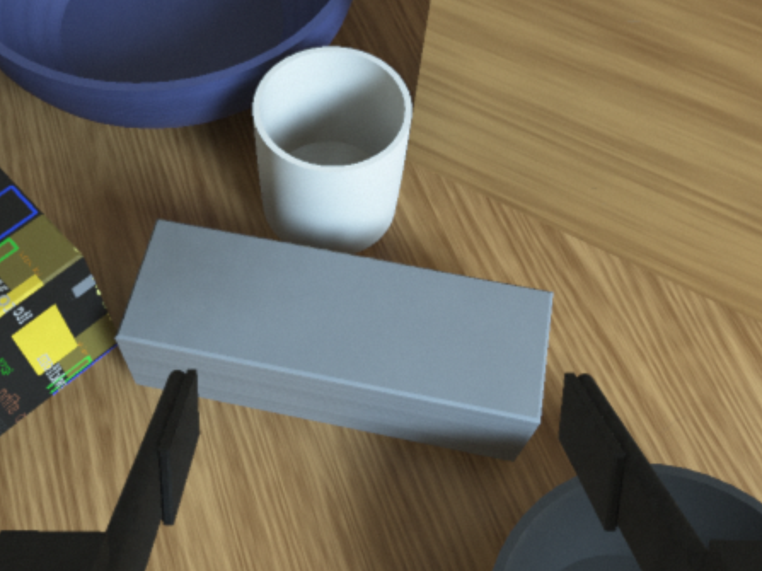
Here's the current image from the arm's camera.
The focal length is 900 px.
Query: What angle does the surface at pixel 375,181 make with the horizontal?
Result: Roughly 90°.
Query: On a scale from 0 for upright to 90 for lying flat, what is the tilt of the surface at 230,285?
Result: Roughly 90°.
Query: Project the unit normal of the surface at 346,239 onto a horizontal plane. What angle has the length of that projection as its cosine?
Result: Roughly 1°.
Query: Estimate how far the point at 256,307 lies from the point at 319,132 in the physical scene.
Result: Roughly 9 centimeters.
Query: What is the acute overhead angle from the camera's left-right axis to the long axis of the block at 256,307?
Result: Roughly 10°.
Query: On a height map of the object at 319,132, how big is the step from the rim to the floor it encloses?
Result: Roughly 5 centimeters.
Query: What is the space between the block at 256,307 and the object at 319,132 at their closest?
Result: Roughly 2 centimeters.
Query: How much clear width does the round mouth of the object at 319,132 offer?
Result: Roughly 5 centimeters.
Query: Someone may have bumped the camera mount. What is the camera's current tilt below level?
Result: Roughly 61°.
